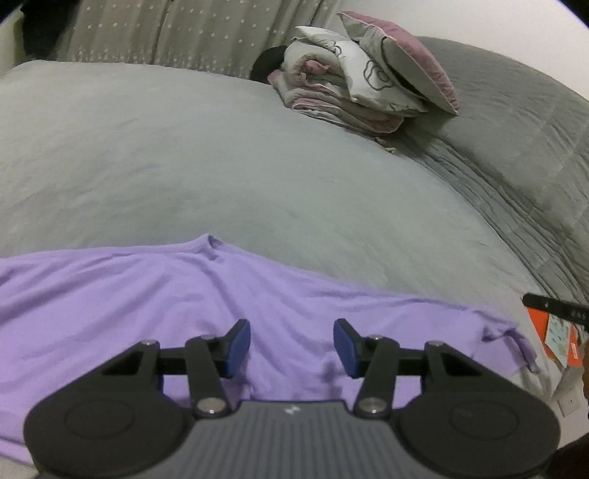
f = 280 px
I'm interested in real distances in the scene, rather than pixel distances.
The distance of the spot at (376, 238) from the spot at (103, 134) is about 41.6 cm.
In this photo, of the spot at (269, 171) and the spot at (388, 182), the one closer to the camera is the spot at (269, 171).
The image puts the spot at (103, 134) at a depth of 30.2 cm.
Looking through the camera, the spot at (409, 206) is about 49.9 cm away.
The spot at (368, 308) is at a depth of 23.1 cm.
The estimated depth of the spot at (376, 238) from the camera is 34.3 cm.
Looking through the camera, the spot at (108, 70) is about 67.9 cm away.
